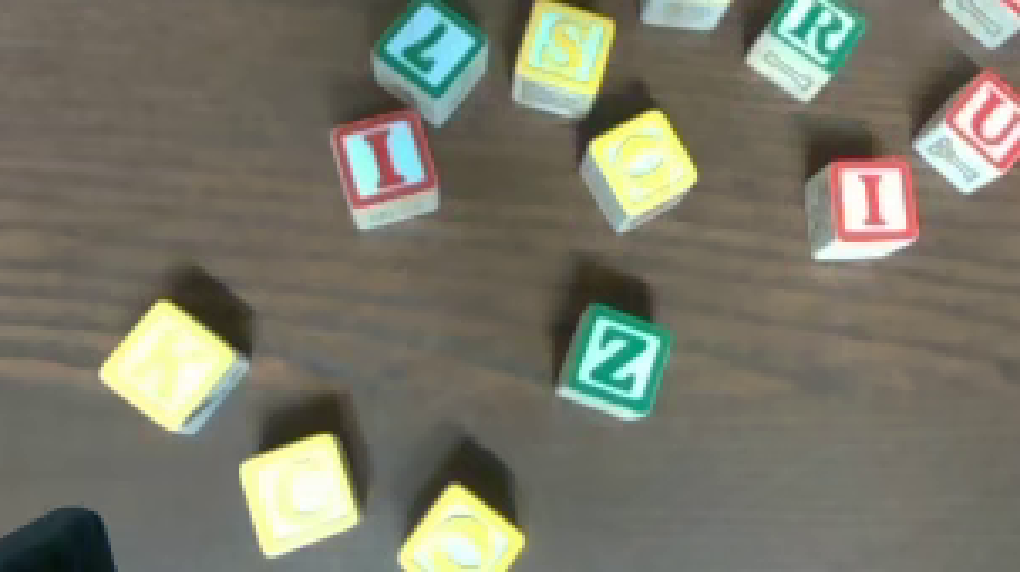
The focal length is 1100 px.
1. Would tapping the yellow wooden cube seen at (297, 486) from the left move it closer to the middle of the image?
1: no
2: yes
2
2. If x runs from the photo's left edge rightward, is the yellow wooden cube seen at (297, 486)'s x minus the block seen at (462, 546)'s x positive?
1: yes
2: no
2
